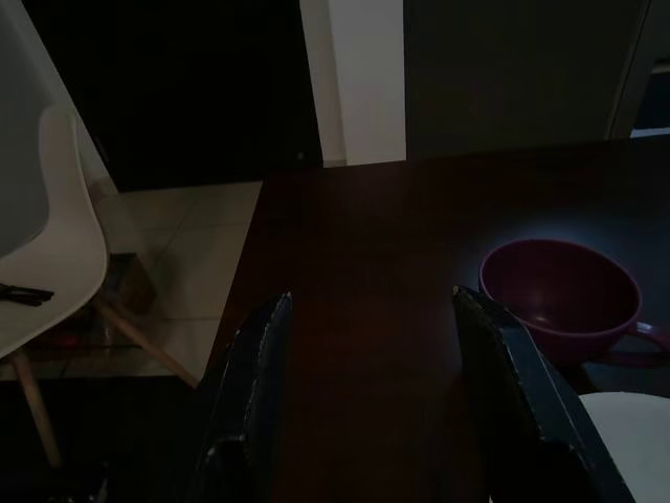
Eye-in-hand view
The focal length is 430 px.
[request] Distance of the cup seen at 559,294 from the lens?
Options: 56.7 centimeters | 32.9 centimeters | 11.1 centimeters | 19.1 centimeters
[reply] 32.9 centimeters
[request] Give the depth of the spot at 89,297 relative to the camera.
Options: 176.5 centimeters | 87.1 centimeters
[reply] 87.1 centimeters
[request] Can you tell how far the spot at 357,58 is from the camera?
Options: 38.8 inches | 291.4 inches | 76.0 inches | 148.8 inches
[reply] 38.8 inches
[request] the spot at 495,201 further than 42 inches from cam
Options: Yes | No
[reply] No
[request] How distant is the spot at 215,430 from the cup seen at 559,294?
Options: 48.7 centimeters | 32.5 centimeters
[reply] 32.5 centimeters
